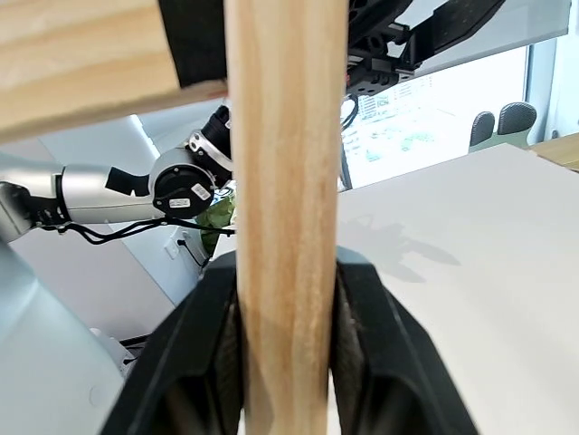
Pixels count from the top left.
Of the spot at column 115, row 201 and the spot at column 17, row 31, the camera is farther from the spot at column 115, row 201.
In camera coordinates, the spot at column 346, row 276 has a depth of 7.1 cm.
Of the pair the spot at column 449, row 228 and the spot at column 523, row 156, the one farther out is the spot at column 523, row 156.
